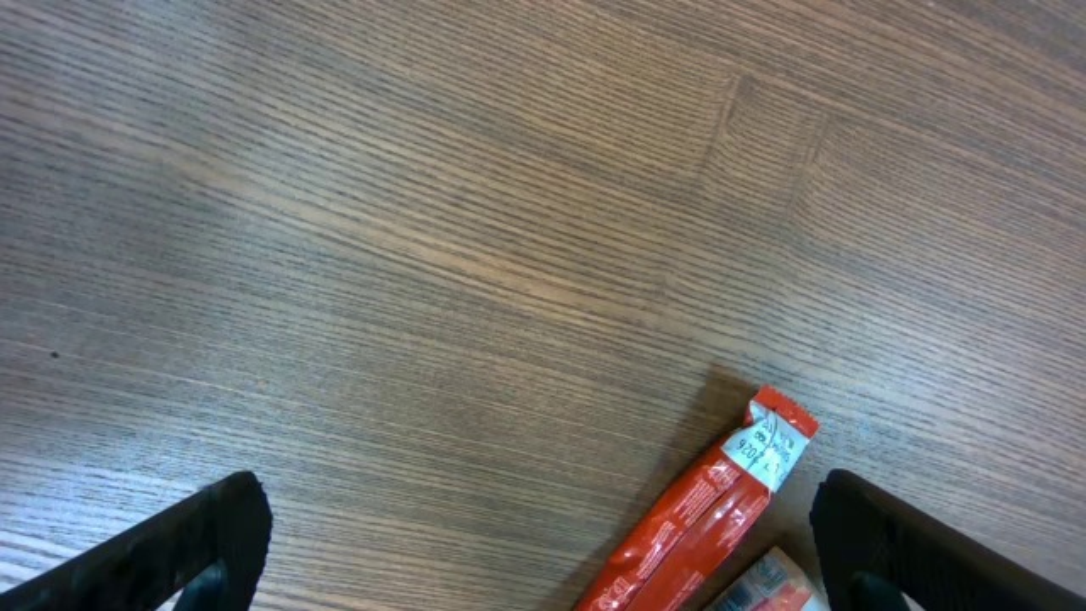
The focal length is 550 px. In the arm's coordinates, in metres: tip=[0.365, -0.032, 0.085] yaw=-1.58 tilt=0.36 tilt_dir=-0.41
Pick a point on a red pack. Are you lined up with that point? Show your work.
Red pack: at (681, 542)
Spot straight below the gripper: (501, 369)
Offset right in the picture ≈ 0.065 m
Offset up in the picture ≈ -0.062 m
Picture right, in the arm's axes = (cos(yaw), sin(yaw)) = (cos(-1.58), sin(-1.58)) = (-0.009, -1.000)
Picture up, in the arm's axes = (-sin(yaw), cos(yaw)) = (1.000, -0.009)
Move = offset right * picture right + offset up * picture up = 0.065 * (-0.009, -1.000) + (-0.062) * (1.000, -0.009) = (-0.063, -0.064) m
Target = tip + move = (0.365, -0.032) + (-0.063, -0.064) = (0.302, -0.096) m
Distance to move = sqrt((-0.063)^2 + (-0.064)^2) = 0.090 m
Lined up (within 0.02 m)? 0.090 >= 0.02, so no
